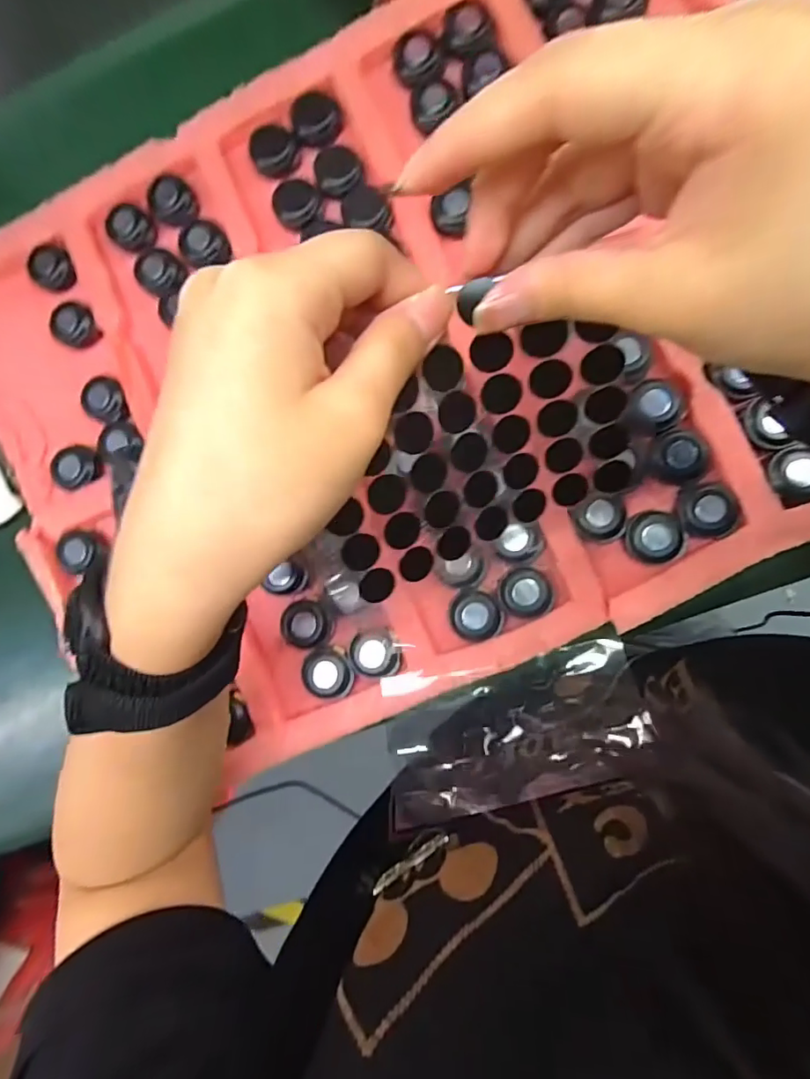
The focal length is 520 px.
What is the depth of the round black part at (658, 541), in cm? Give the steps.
Edge pixels: (624, 538), (683, 538)
Physical size: about 3.1 cm
Apparent size = 683 - 624 = 59 px
Depth = focal length * physical size / apparent size = 520 * 3.1 / 59 = 27.3 cm
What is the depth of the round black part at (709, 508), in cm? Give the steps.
Edge pixels: (678, 511), (741, 511)
Physical size: about 3.3 cm
Apparent size = 741 - 678 = 63 px
Depth = focal length * physical size / apparent size = 520 * 3.3 / 63 = 27.2 cm
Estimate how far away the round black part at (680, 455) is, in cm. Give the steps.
Edge pixels: (650, 458), (710, 458)
Physical size: about 3.2 cm
Apparent size = 710 - 650 = 60 px
Depth = focal length * physical size / apparent size = 520 * 3.2 / 60 = 27.7 cm
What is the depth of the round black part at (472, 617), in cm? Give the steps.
Edge pixels: (450, 617), (501, 617)
Physical size: about 2.8 cm
Apparent size = 501 - 450 = 51 px
Depth = focal length * physical size / apparent size = 520 * 2.8 / 51 = 28.5 cm
